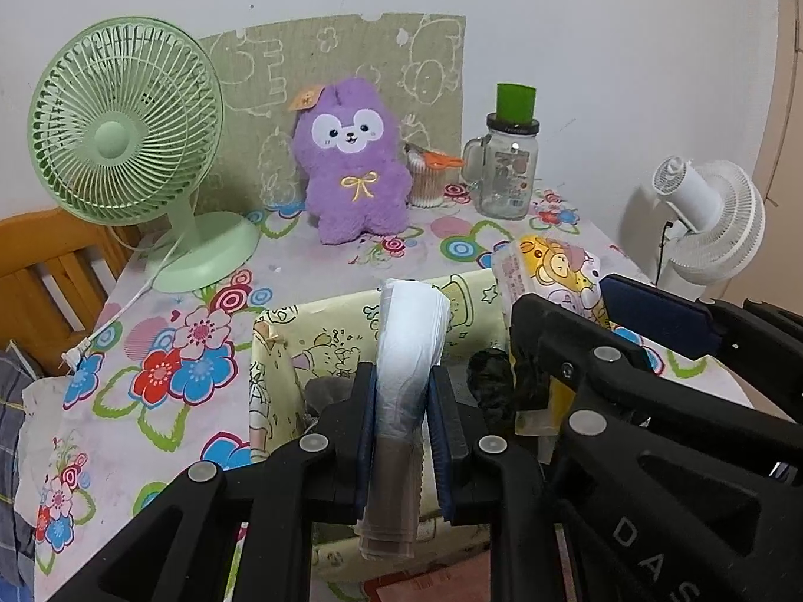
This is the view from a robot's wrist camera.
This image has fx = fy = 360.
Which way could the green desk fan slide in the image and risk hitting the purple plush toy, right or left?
right
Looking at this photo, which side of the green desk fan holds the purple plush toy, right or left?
right
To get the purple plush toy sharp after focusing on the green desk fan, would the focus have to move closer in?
no
